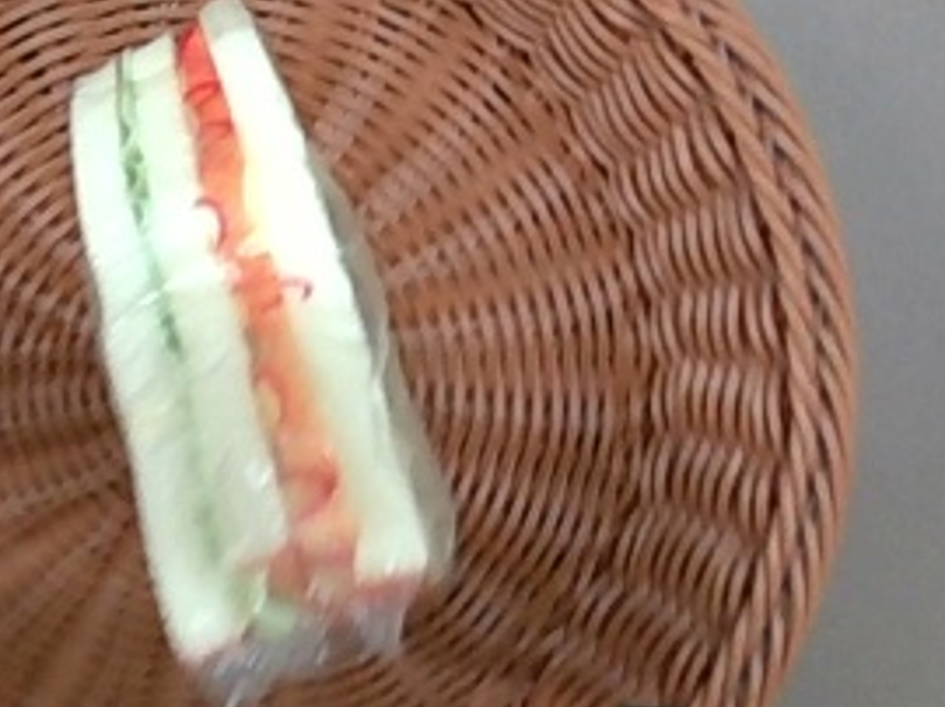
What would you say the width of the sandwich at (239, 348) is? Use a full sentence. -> To fit around the sandwich at (239, 348), the fingers should spread 5.5cm.
